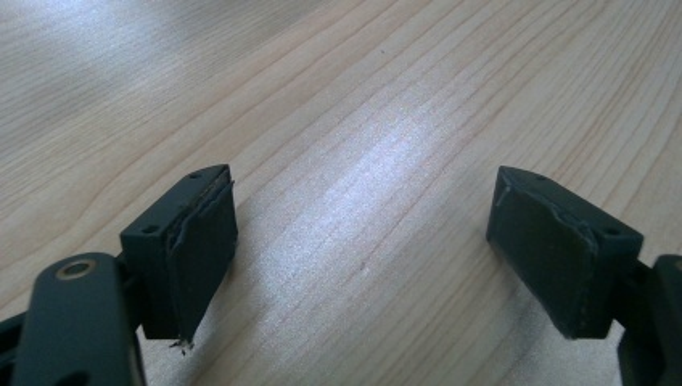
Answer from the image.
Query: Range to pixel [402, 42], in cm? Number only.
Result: 14.0
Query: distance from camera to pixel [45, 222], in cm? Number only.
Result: 10.6
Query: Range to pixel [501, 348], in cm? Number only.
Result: 9.4
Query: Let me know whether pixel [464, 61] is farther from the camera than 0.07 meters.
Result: Yes.
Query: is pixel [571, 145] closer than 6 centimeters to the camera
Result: No.
